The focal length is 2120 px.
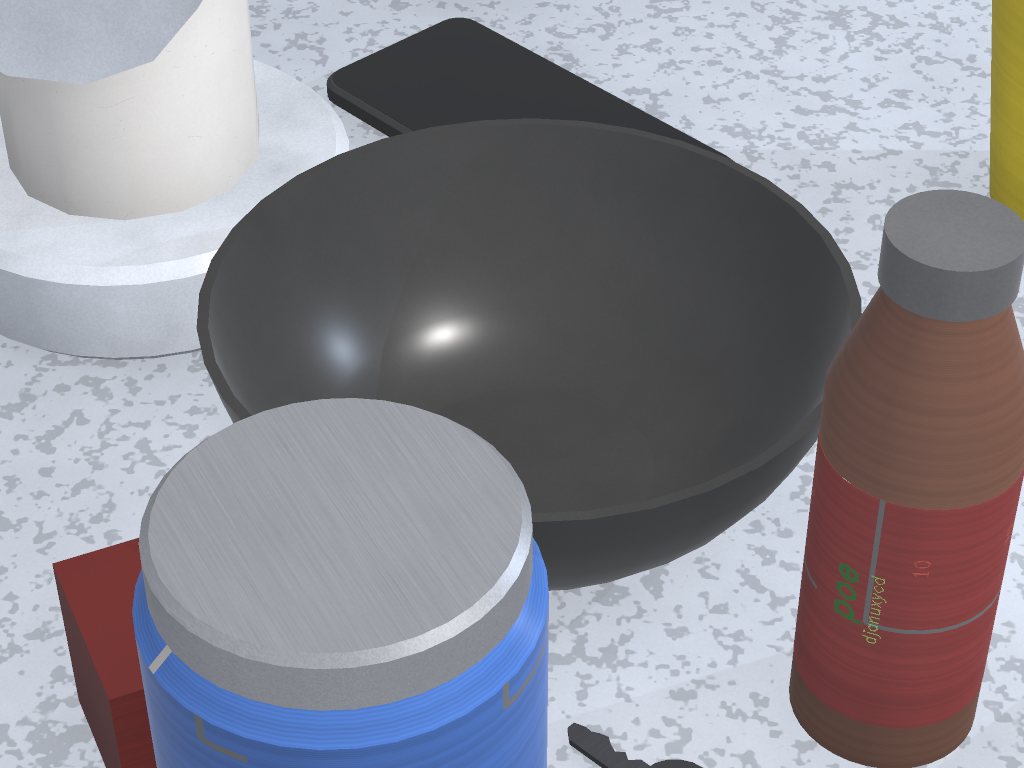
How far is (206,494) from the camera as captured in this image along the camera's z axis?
1.359 ft

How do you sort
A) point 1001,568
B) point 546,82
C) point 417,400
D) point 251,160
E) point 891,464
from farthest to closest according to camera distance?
1. point 546,82
2. point 251,160
3. point 417,400
4. point 1001,568
5. point 891,464

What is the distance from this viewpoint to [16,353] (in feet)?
2.125

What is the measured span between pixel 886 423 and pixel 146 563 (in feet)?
0.532

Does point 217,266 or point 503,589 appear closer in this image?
point 503,589

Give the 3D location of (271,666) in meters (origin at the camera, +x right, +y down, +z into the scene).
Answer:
(-0.043, 0.051, 0.382)

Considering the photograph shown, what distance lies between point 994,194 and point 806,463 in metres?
0.149

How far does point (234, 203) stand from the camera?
648mm

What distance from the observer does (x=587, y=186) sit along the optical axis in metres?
0.633

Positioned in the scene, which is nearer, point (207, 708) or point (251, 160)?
point (207, 708)

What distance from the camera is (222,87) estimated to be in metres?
0.632

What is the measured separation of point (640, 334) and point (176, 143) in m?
0.149

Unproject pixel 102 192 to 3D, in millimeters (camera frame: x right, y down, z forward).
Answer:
(-123, -57, 636)

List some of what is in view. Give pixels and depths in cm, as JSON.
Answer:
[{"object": "bowl", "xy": [550, 320], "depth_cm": 63.7}]

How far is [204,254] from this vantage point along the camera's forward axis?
62.8 centimetres

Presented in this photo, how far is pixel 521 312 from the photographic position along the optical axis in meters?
0.638

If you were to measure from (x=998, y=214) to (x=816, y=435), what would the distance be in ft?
0.326

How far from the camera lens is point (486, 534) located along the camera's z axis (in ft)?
1.329
